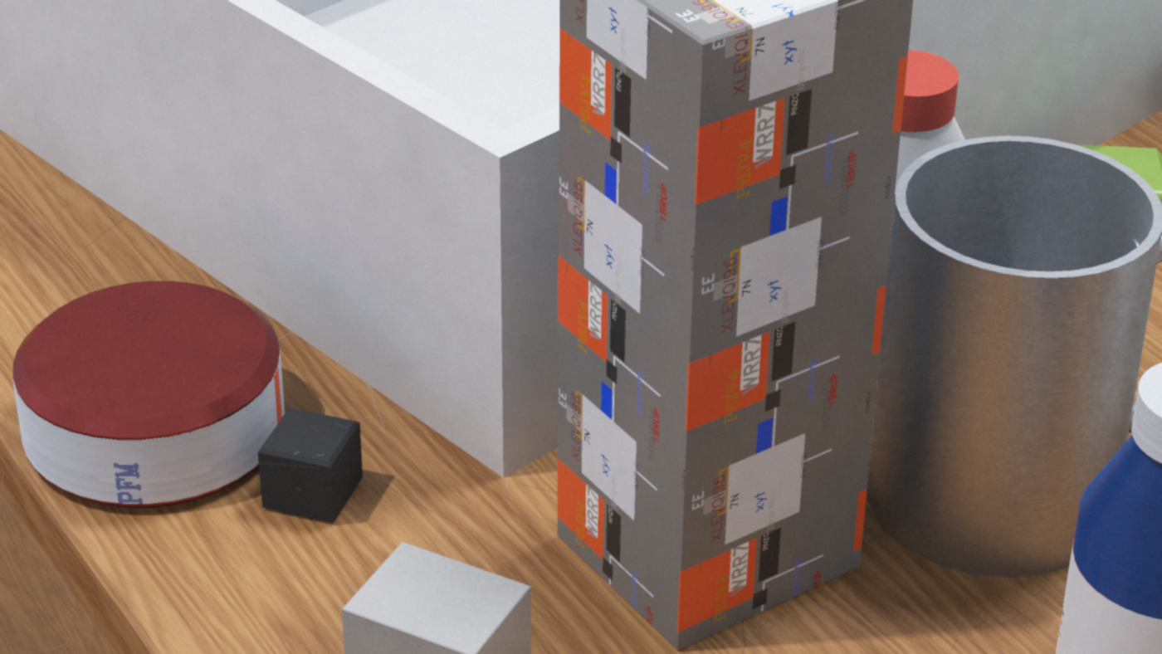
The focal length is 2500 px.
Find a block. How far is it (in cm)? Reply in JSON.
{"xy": [310, 465], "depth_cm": 77.1}
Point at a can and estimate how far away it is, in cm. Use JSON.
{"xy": [148, 393], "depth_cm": 78.0}
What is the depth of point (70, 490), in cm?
78.7
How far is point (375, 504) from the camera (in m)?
0.79
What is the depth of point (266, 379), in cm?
79.3
